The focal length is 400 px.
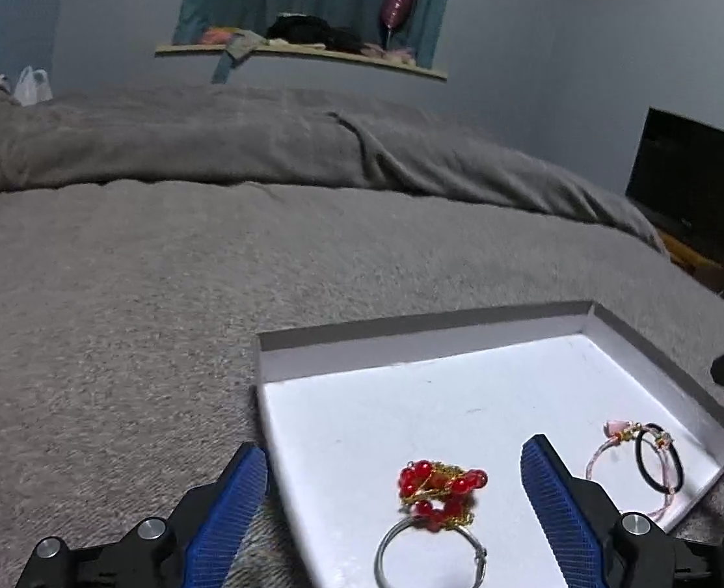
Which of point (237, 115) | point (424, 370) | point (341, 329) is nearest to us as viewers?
point (341, 329)

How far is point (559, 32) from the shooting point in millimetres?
1989

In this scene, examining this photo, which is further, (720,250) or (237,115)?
(720,250)

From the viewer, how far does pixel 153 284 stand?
1.063 ft

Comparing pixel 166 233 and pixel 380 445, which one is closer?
pixel 380 445

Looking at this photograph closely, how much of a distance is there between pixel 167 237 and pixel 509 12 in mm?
2502

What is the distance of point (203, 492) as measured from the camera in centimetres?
8.3

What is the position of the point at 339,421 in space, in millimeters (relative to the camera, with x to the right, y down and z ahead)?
(-13, 70, 214)

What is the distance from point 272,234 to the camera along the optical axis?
17.69 inches

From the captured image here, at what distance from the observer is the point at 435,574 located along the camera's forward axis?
135 mm

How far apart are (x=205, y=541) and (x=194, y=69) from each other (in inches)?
89.45

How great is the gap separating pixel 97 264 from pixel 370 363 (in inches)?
11.88

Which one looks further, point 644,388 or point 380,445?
point 644,388

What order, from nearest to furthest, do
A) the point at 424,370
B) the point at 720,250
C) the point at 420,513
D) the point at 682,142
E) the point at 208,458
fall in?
the point at 420,513 < the point at 208,458 < the point at 424,370 < the point at 720,250 < the point at 682,142

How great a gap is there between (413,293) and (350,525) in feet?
0.771

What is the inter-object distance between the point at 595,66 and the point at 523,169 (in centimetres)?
179.5

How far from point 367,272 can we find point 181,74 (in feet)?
6.681

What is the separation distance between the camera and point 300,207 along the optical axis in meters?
0.547

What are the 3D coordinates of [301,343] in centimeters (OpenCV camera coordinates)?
(-3.6, 2.8, 23.4)

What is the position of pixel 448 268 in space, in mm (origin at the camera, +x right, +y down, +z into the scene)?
(92, -28, 421)

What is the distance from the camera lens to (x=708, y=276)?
1.016 metres

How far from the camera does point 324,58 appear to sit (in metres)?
1.926

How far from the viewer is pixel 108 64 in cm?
158.3
